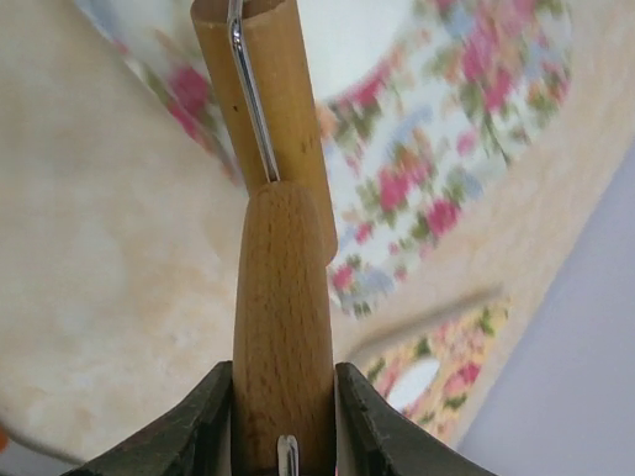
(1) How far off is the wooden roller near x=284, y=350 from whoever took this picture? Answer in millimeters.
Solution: 126
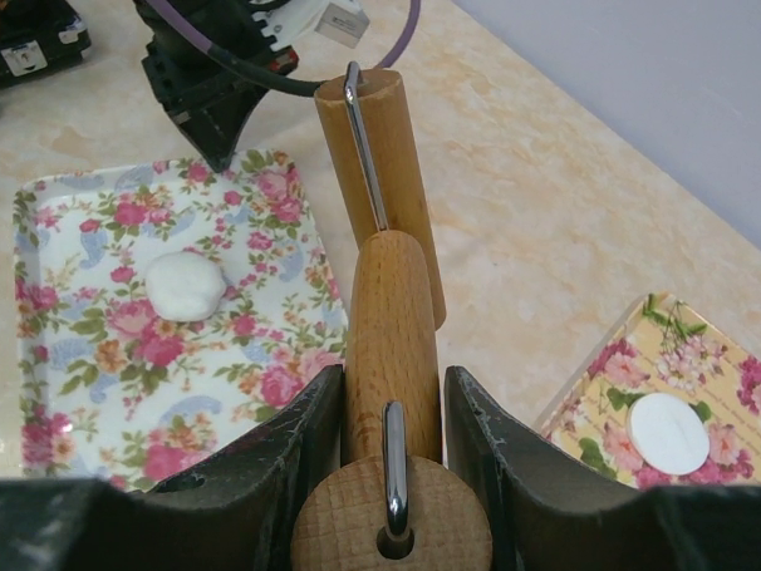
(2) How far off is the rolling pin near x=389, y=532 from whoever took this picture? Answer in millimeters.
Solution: 81
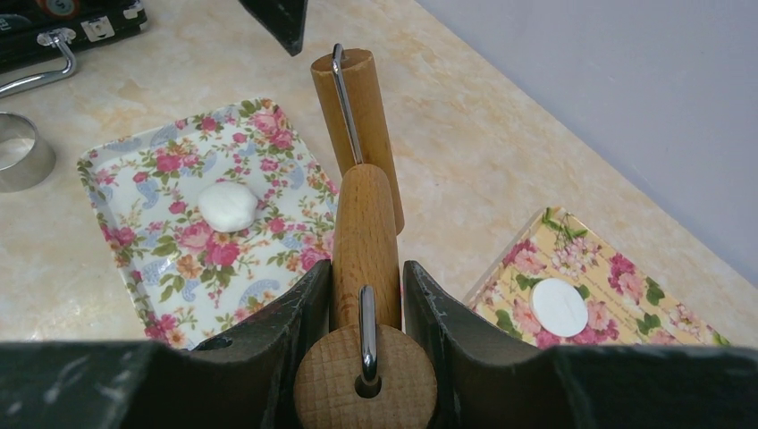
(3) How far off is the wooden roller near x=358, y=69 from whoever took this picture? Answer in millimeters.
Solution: 166
